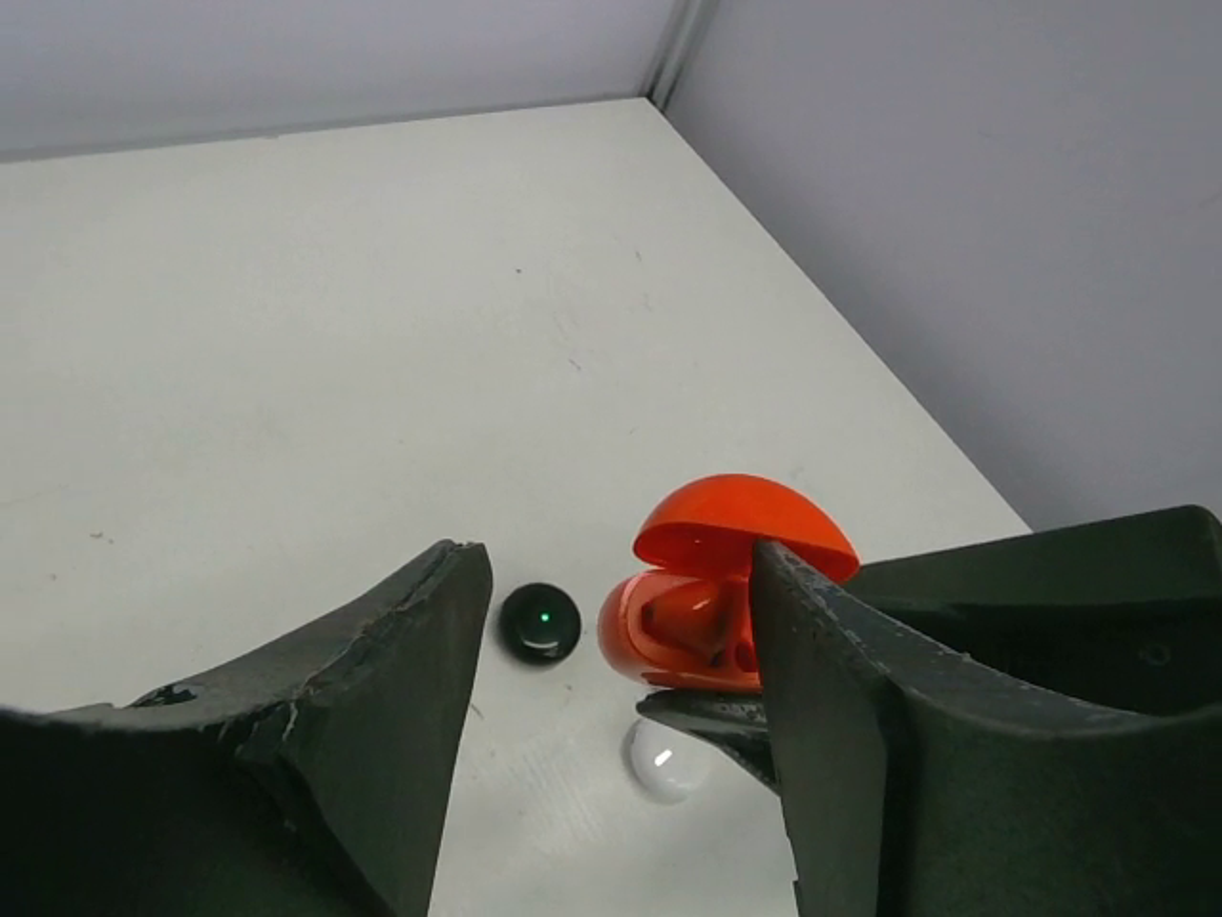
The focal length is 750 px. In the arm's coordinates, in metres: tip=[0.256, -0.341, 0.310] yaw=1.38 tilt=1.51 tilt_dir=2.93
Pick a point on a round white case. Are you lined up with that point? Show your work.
Round white case: at (663, 757)
Where the gripper would land if lowered vertically: (612, 556)
Offset right in the picture ≈ 0.127 m
Offset up in the picture ≈ 0.039 m (as if seen from straight overhead; perspective puts the point's pixel below the landing spot)
Picture right, in the arm's axes = (cos(yaw), sin(yaw)) = (cos(1.38), sin(1.38)) = (0.190, 0.982)
Picture up, in the arm's axes = (-sin(yaw), cos(yaw)) = (-0.982, 0.190)
Move = offset right × picture right + offset up × picture up = 0.127 × (0.190, 0.982) + 0.039 × (-0.982, 0.190) = (-0.014, 0.132) m
Target = tip + move = (0.256, -0.341) + (-0.014, 0.132) = (0.242, -0.209) m
Length of the move = √((-0.014)² + 0.132²) = 0.133 m
Lined up (within 0.02 m)? 0.133 ≥ 0.02, so no
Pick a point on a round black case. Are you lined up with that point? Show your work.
Round black case: at (543, 623)
Where the gripper would land if lowered vertically: (612, 556)
Offset right in the picture ≈ 0.053 m (as if seen from straight overhead; perspective puts the point's pixel left of the landing spot)
Offset up in the picture ≈ 0.104 m (as if seen from straight overhead; perspective puts the point's pixel below the landing spot)
Picture right, in the arm's axes = (cos(yaw), sin(yaw)) = (cos(1.38), sin(1.38)) = (0.190, 0.982)
Picture up, in the arm's axes = (-sin(yaw), cos(yaw)) = (-0.982, 0.190)
Move = offset right × picture right + offset up × picture up = 0.053 × (0.190, 0.982) + 0.104 × (-0.982, 0.190) = (-0.092, 0.072) m
Target = tip + move = (0.256, -0.341) + (-0.092, 0.072) = (0.164, -0.269) m
Length of the move = √((-0.092)² + 0.072²) = 0.117 m
Lined up (within 0.02 m)? 0.117 ≥ 0.02, so no
